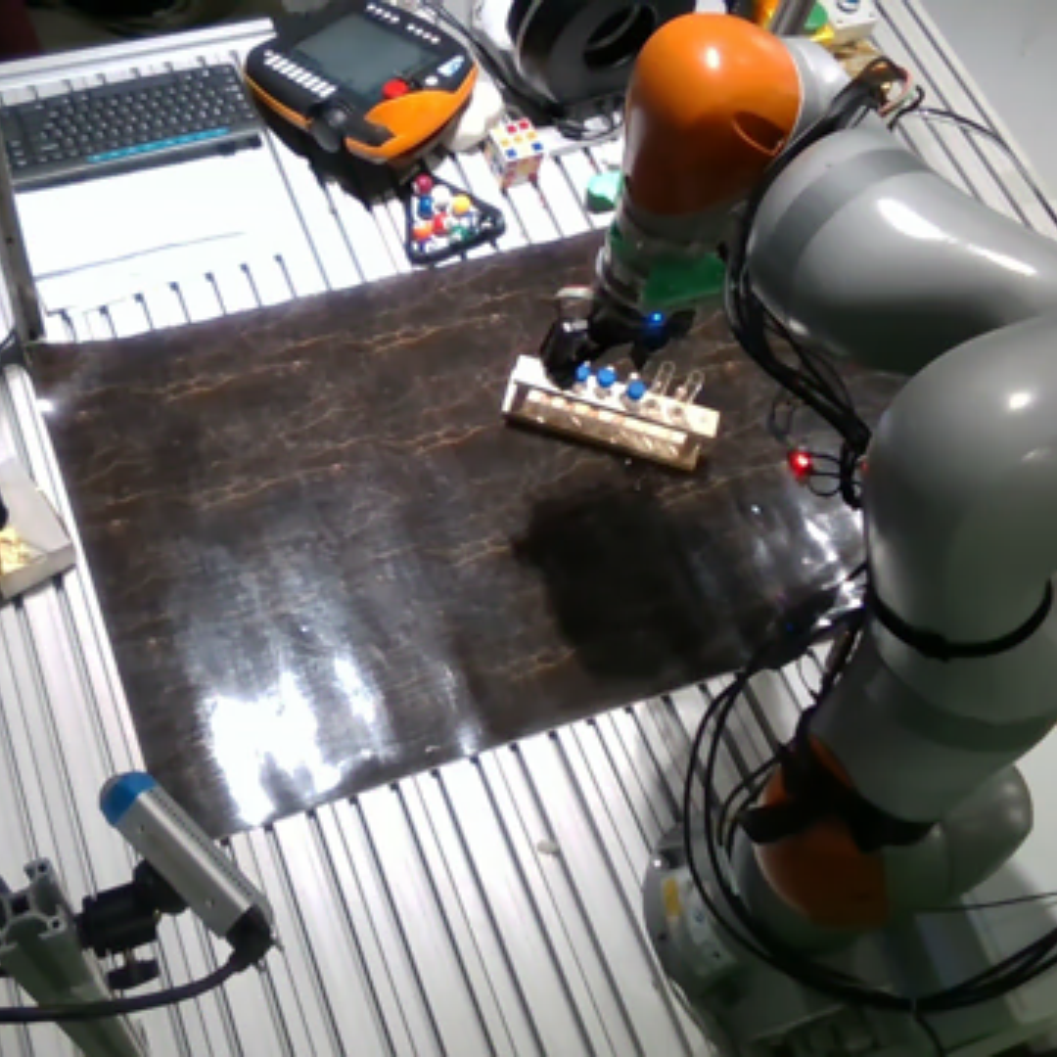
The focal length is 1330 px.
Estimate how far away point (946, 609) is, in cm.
77.1
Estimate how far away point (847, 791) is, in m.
0.920
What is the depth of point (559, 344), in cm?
124.4
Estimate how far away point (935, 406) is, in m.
0.723
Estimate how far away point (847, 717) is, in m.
0.920
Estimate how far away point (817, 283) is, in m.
0.846
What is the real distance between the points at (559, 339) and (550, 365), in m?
0.034
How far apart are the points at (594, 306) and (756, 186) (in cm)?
24.2
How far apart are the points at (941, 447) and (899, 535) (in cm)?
6.1
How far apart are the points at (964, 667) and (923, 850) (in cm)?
17.3
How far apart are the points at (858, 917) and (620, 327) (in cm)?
54.4
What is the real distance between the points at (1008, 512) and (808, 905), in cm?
38.3
